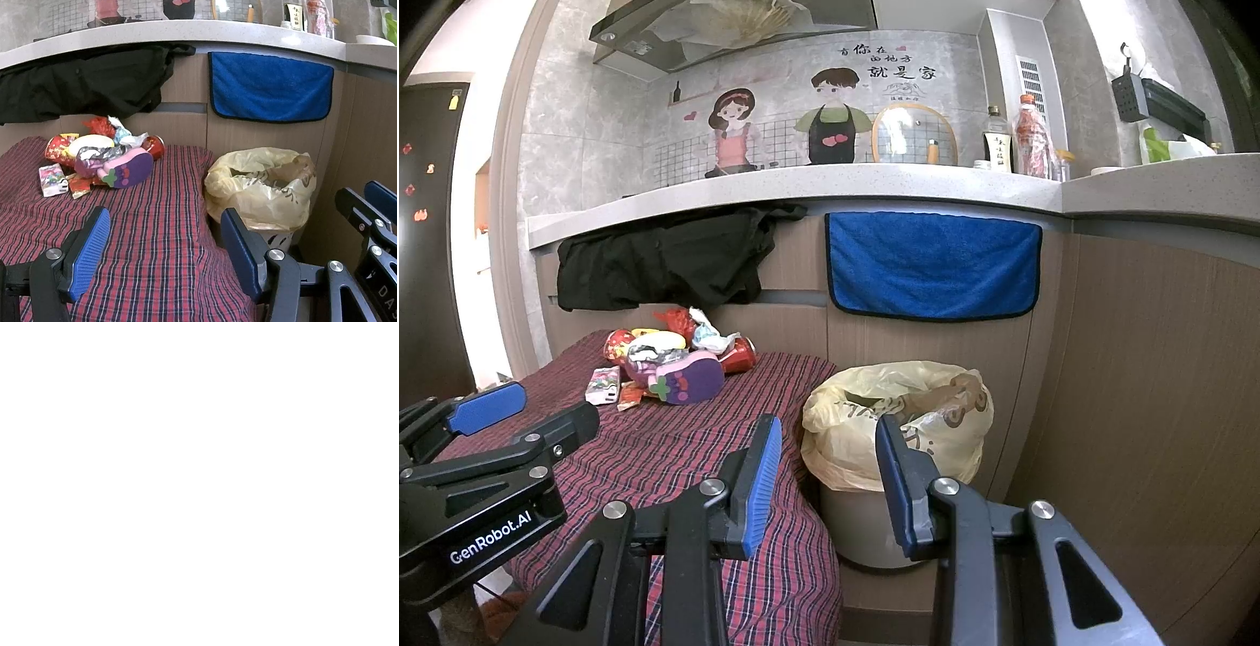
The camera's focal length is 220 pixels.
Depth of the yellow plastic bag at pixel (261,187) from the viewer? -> 40.5 cm
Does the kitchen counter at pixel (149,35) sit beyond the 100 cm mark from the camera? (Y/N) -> N
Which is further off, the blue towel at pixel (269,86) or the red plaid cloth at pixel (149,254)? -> the blue towel
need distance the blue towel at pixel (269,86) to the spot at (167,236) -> 43.7 cm
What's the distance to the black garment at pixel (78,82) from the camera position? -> 49.3 cm
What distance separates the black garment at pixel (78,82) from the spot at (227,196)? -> 47.0 cm
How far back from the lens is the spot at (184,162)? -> 52.5 cm
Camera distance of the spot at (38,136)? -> 57.1 cm
